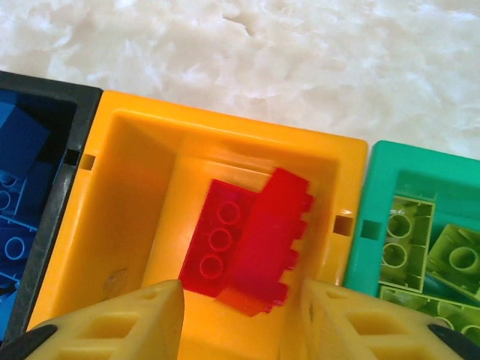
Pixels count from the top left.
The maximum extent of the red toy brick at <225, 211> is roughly 5.4 cm.
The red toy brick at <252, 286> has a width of 2.7 cm.
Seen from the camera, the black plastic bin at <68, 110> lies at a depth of 15.2 cm.
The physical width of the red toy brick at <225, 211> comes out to 2.2 cm.
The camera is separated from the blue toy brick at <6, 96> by 15.8 cm.
